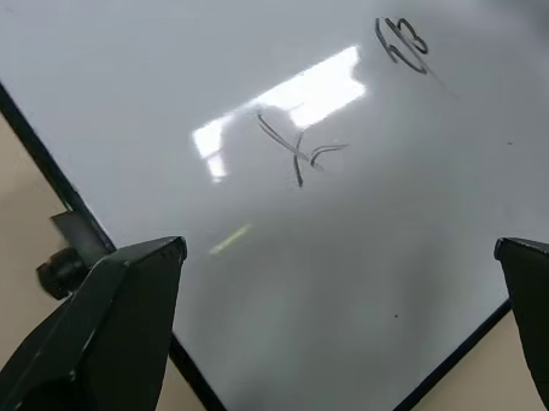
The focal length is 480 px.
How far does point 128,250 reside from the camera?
91mm

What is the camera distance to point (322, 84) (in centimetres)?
18.0

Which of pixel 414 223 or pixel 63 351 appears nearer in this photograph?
pixel 63 351

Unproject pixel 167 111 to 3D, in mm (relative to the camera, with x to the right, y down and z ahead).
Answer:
(-35, -31, 161)

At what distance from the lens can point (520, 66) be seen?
21.1cm

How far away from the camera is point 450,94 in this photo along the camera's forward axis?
0.198m

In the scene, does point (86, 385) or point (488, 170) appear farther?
point (488, 170)

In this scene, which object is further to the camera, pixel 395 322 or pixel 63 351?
pixel 395 322

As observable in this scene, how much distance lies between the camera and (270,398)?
156 mm

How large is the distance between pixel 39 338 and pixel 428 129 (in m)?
0.165

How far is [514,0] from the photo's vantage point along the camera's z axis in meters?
0.215

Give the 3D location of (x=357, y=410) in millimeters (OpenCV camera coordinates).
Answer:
(29, 73, 165)

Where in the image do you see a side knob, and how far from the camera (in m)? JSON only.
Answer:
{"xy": [60, 271], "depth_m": 0.143}

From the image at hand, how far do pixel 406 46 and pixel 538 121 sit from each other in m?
0.074

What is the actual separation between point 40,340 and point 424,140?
16.2 cm

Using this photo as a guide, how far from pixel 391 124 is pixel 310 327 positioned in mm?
85

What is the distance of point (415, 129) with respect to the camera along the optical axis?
190 millimetres

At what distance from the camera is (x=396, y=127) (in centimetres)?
18.7
